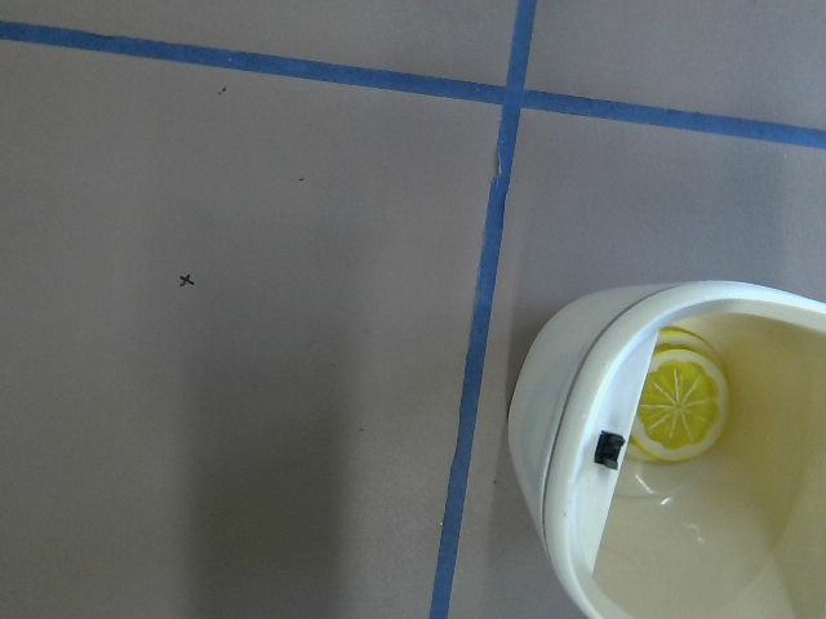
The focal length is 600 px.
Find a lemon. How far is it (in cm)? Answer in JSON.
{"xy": [684, 400], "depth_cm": 33.0}
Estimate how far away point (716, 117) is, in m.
0.333
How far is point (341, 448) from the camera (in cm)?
34.2
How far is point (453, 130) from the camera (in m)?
0.332
